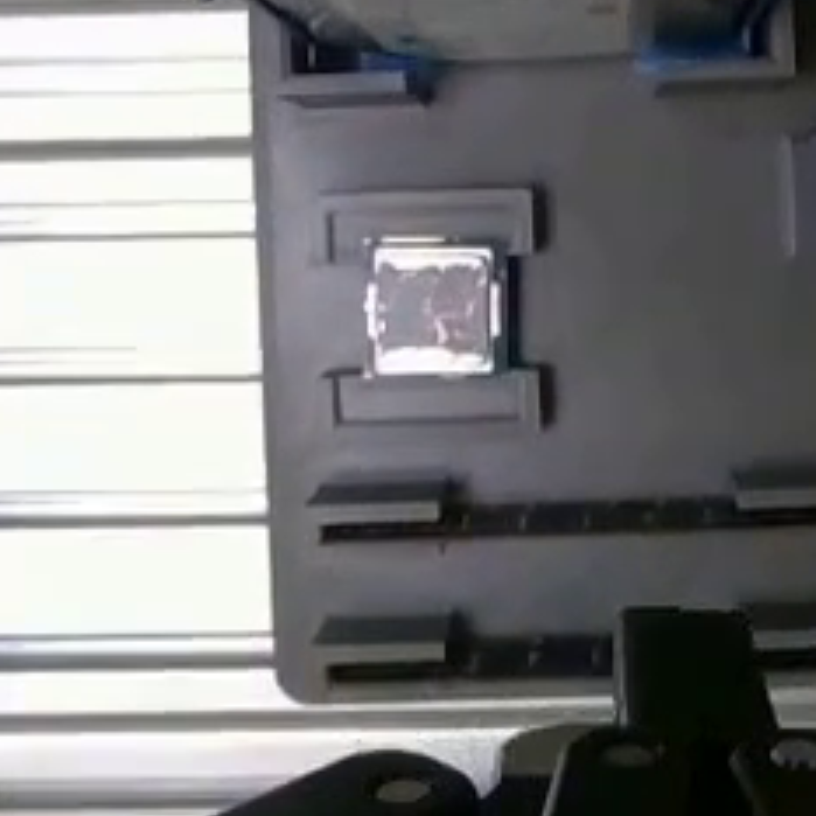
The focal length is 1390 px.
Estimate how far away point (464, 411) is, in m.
0.359
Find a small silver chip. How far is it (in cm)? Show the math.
Pixel: (432, 295)
Opposite edges: (365, 309), (502, 309)
Span in pixels = 502 - 365 = 137 px
Real span ≈ 3.5 cm
Depth = focal length × real span / span in pixels = 1390 × 3.5 / 137 = 35.5 cm
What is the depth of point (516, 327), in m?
0.367
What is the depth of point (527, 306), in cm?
36.7
